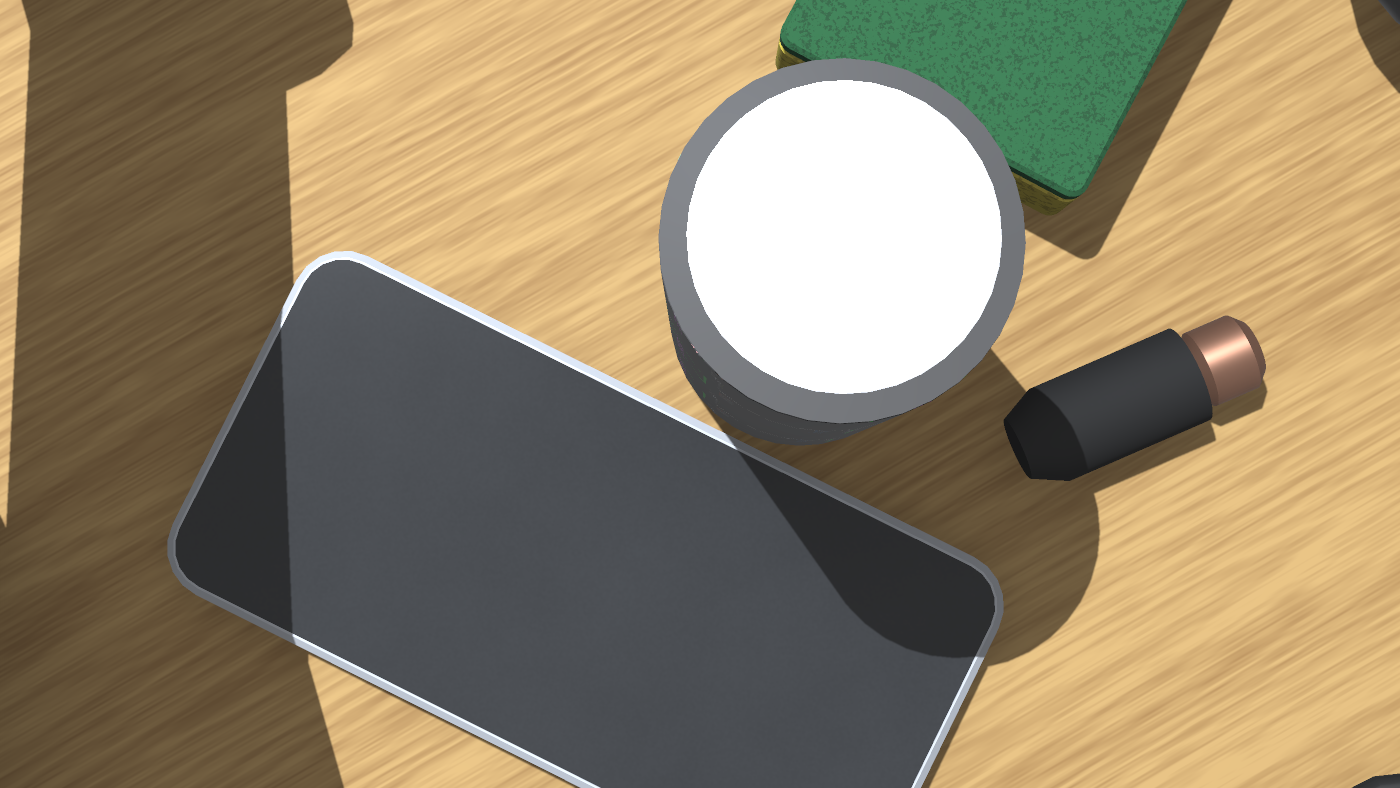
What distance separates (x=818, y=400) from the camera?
0.30 m

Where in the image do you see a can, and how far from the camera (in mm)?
(837, 249), 299 mm

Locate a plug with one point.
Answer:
(1132, 398)

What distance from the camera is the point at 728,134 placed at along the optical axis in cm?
29.9

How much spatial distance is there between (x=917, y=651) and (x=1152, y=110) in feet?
0.40

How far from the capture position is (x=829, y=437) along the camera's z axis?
376 mm

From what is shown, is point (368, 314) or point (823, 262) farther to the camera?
point (368, 314)

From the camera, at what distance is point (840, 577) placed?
1.384ft

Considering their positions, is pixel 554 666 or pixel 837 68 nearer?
pixel 837 68

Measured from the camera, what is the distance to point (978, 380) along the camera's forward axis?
1.417 feet

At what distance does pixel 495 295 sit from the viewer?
17.04 inches

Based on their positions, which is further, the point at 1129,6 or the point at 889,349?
the point at 1129,6

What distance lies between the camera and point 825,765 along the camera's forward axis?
42.0cm

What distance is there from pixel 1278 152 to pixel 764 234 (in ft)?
0.58

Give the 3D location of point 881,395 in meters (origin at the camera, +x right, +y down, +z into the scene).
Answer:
(0.026, 0.000, 0.298)

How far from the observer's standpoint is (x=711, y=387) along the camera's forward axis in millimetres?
349

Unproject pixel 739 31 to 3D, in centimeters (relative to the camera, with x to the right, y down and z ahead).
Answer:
(0.8, -7.5, 43.6)

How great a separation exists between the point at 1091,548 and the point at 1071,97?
0.305ft

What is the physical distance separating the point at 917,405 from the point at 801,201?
0.03 metres
